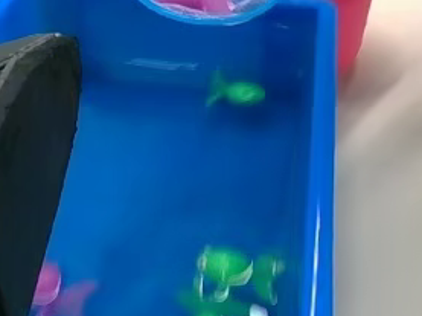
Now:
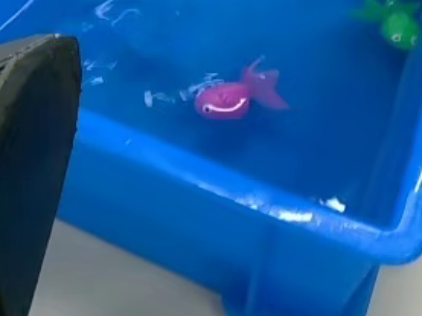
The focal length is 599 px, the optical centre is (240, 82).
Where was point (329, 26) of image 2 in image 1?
[197, 247]
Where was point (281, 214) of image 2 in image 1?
out of view
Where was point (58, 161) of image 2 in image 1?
on the gripper
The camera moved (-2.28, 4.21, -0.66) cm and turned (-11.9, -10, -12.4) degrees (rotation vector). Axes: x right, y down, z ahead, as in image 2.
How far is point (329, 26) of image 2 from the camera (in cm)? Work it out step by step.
Same point in image 1: (197, 247)
Lens distortion: small
Corrected for the turn = (197, 247) rotated by (11.9, 10, 12.4) degrees = (281, 118)
Shift in y = 118 − 26 = 92 px
Pixels from centre = 118 − 82 = 36 px
Depth = (focal length × move down − pixels from centre × move ahead) / shift = (599 × 4.21 − 36 × (-0.66)) / 92 = (2521.79 − (-23.76)) / 92 = 2545.55 / 92 = 27.7 cm
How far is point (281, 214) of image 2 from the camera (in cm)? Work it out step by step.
Same point in image 1: out of view, so can't triangulate
Estimated depth ≈ 14.4 cm
